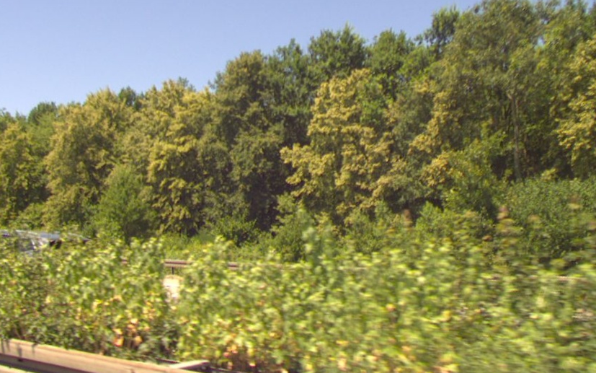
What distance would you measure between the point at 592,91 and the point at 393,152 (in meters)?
12.0

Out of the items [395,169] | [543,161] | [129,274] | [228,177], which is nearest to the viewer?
[129,274]

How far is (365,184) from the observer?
142ft

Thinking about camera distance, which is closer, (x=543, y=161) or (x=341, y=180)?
(x=543, y=161)

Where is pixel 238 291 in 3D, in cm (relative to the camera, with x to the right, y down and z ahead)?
(-45, 76, 532)

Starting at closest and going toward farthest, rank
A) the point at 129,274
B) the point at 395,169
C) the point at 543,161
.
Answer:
the point at 129,274, the point at 543,161, the point at 395,169

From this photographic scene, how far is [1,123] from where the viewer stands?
74184 mm

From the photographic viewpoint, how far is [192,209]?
5101cm

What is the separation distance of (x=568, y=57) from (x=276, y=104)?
64.5ft

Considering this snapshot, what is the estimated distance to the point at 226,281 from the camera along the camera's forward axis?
4.66 m

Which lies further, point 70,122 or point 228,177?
point 70,122

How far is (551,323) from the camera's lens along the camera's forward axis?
11.0 ft

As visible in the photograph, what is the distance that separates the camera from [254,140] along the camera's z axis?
49.3 m

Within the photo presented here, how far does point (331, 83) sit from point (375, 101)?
543cm

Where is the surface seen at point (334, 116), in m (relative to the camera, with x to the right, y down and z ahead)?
(2.13, -4.13, 44.40)

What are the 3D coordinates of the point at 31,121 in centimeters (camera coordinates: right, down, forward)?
(-2686, -640, 7056)

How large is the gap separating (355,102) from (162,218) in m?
16.0

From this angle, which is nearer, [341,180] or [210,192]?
[341,180]

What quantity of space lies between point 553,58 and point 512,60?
288 centimetres

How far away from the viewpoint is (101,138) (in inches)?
2266

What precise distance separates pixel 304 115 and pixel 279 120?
83.4 inches

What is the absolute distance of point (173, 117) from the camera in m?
55.4

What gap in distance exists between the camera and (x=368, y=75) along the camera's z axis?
1834 inches
